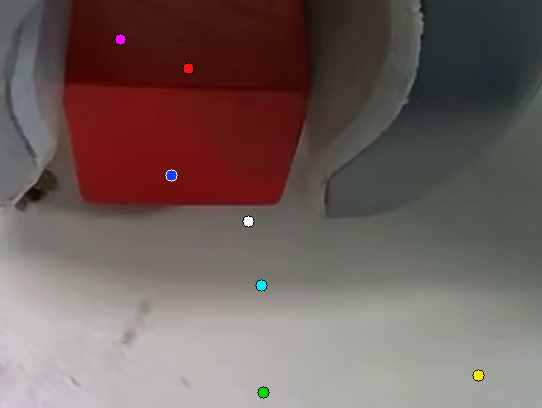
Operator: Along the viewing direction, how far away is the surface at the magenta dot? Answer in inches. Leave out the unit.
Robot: 4.3
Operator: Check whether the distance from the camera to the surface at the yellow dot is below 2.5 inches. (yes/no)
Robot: No
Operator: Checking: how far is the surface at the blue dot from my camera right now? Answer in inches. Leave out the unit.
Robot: 5.3
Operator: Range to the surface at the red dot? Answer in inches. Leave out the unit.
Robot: 4.3
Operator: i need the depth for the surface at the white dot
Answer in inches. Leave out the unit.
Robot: 6.2
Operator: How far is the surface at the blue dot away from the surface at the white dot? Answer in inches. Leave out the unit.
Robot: 1.1
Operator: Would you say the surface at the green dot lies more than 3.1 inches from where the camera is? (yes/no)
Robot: Yes
